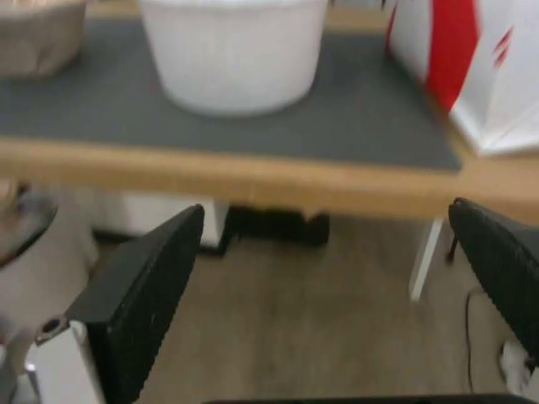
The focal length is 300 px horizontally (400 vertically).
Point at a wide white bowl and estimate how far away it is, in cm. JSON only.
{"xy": [235, 27], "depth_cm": 27.1}
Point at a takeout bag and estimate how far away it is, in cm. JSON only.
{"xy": [497, 30], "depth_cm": 26.4}
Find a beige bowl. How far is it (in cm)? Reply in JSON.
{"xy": [42, 8], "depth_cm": 33.0}
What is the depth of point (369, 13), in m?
0.753
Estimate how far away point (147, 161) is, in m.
0.259
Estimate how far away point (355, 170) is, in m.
0.272
